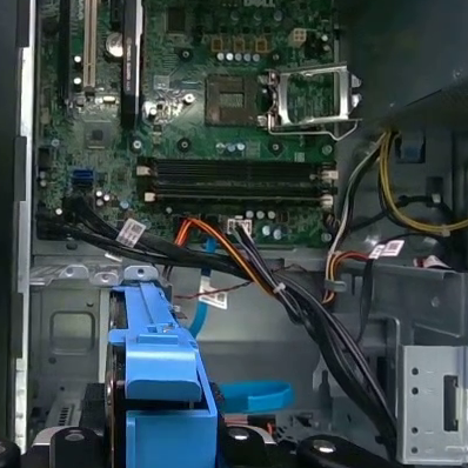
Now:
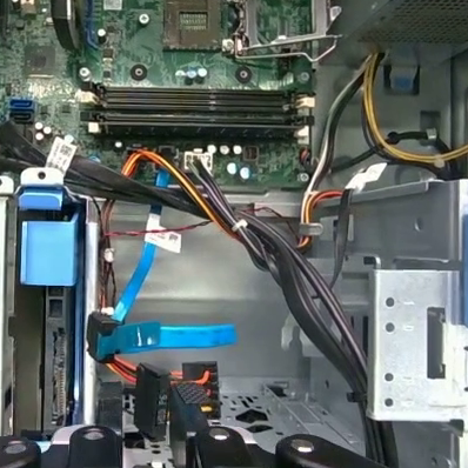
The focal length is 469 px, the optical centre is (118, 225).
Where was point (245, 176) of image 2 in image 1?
[277, 237]
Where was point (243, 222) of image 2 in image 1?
[282, 285]
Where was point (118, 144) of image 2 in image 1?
[168, 209]
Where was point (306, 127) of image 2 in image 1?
[330, 196]
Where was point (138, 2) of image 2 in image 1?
[183, 83]
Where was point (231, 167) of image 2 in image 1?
[265, 229]
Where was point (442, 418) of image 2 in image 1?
[456, 461]
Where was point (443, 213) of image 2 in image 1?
[455, 298]
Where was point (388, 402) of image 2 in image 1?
[414, 450]
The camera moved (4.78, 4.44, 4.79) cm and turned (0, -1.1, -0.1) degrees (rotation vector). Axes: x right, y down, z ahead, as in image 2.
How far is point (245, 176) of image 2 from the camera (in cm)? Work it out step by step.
In image 1: (277, 237)
Lens distortion: small
Without the rotation = (277, 237) rotated by (0, 1.1, 0.1) degrees = (287, 237)
Disparity in y = 237 - 176 = 61 px
Pixels from centre = 237 - 225 = 12 px
Depth = (focal length * move down - pixels from centre * move ahead) / disparity = (469 * 4.44 - 12 * 4.79) / 61 = (2082.36 - 57.48) / 61 = 2024.88 / 61 = 33.2 cm
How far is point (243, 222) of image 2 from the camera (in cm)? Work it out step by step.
In image 1: (282, 285)
Lens distortion: small
Without the rotation = (282, 285) rotated by (0, 1.1, 0.1) degrees = (292, 286)
Disparity in y = 286 - 222 = 64 px
Pixels from centre = 286 - 225 = 61 px
Depth = (focal length * move down - pixels from centre * move ahead) / disparity = (469 * 4.44 - 61 * 4.79) / 64 = (2082.36 - 292.19) / 64 = 1790.17 / 64 = 28.0 cm
